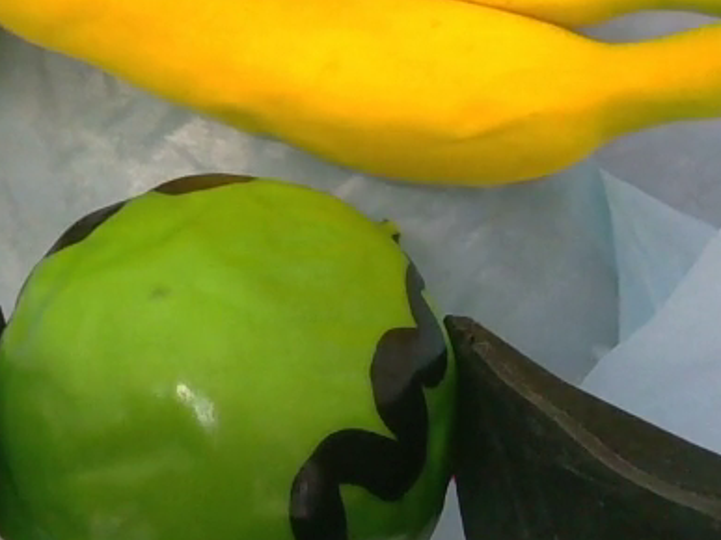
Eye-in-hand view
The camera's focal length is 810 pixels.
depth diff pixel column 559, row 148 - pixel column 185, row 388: 0.043 meters
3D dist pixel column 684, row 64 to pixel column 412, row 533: 0.082 meters
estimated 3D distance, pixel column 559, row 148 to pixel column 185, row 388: 0.078 meters
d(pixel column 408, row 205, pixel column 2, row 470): 0.108 meters
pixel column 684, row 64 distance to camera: 0.131 meters
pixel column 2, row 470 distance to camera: 0.108 meters
